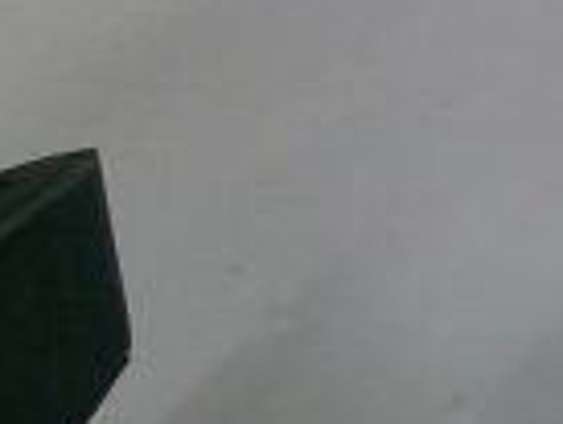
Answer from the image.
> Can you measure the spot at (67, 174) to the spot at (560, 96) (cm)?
The segment joining the spot at (67, 174) and the spot at (560, 96) has a length of 8.5 cm.
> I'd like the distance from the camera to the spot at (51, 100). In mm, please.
The range from the camera to the spot at (51, 100) is 152 mm.
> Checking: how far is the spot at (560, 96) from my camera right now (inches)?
The spot at (560, 96) has a depth from the camera of 5.6 in.
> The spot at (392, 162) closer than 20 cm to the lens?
yes
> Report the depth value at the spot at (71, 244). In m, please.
Measured from the camera, the spot at (71, 244) is 0.089 m away.
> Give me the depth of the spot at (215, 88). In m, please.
The spot at (215, 88) appears at a camera distance of 0.150 m.
